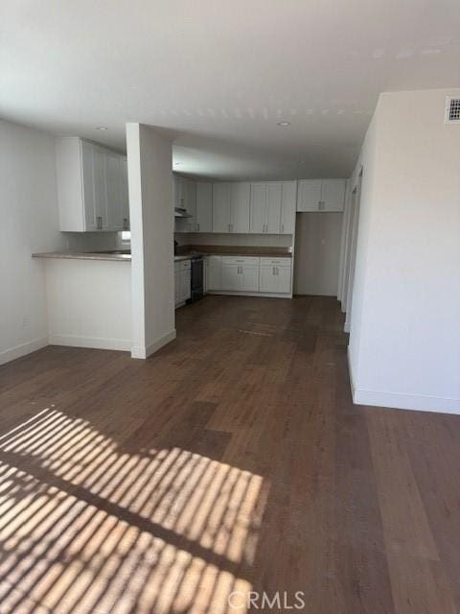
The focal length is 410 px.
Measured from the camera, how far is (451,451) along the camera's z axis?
2.74 meters

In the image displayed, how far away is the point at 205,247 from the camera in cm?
942

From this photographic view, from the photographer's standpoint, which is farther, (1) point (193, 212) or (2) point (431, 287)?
(1) point (193, 212)

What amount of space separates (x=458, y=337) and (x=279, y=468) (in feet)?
5.92

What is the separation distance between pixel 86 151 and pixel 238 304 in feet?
13.1

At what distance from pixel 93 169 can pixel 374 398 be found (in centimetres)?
417

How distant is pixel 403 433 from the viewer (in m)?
2.97

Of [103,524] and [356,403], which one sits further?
[356,403]

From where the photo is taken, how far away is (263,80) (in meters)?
2.83

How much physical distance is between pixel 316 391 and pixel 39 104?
3.50m

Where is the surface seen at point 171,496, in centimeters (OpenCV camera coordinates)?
(-32, 104, 223)

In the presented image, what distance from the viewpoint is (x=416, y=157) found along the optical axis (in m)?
3.04

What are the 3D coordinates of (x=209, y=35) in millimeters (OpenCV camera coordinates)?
(-111, -1458, 2184)

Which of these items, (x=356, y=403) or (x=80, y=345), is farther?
(x=80, y=345)

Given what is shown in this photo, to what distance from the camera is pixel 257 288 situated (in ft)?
28.6

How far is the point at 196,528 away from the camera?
1996 mm

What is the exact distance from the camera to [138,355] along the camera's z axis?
4539 millimetres

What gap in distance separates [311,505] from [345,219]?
658cm

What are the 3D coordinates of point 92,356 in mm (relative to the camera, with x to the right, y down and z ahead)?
(-1554, 558, 4598)

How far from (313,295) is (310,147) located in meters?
4.36

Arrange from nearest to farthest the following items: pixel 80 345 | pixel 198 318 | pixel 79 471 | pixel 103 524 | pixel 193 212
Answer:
pixel 103 524
pixel 79 471
pixel 80 345
pixel 198 318
pixel 193 212

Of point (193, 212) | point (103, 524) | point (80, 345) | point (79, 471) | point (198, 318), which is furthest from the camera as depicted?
point (193, 212)

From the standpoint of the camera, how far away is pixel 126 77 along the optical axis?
9.25 feet
